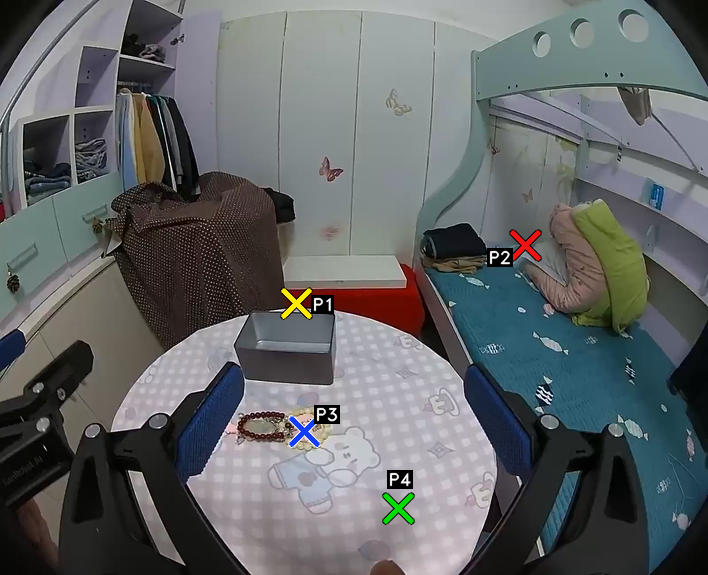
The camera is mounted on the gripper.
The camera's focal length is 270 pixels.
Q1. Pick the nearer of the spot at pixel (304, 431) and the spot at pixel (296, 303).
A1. the spot at pixel (304, 431)

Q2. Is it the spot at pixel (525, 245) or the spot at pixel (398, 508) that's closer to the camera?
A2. the spot at pixel (398, 508)

